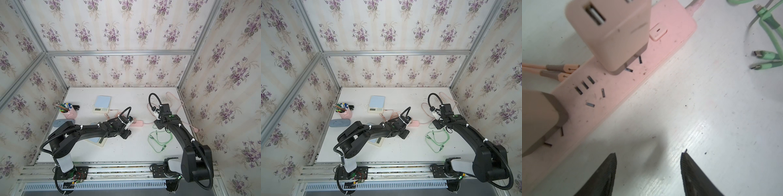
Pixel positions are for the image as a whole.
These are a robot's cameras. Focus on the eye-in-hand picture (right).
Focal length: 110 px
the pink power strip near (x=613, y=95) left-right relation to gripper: left
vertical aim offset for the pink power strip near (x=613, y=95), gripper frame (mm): up by 46
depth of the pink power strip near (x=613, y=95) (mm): 95
